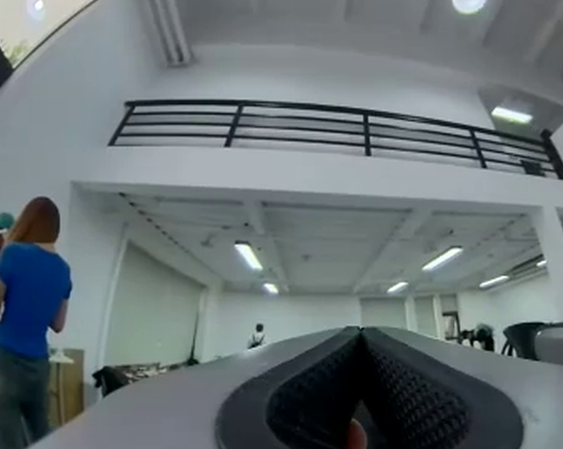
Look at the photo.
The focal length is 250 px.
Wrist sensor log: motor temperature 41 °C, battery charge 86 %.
Do you think point 234,115 or point 135,250 is closer to the camera?
point 234,115

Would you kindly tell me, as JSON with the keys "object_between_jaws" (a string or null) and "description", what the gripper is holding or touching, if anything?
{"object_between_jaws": "unclear", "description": "A small reddish-orange rounded thing is partly visible at the bottom between the black jaws, but it is not clear what it is or whether it is being gripped."}

camera to point 488,296 distance pls
Give it in meters.
roughly 6.04 m

How far away from the viewer does the balcony railing at 332,127 sit? Give it in meters.
roughly 2.66 m

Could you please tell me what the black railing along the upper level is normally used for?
It is normally used to keep people from falling off the edge of the upper level.

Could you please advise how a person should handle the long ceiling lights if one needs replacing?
Switch off the power first and use a stable ladder.

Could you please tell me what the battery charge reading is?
The battery charge reading is 86 %.

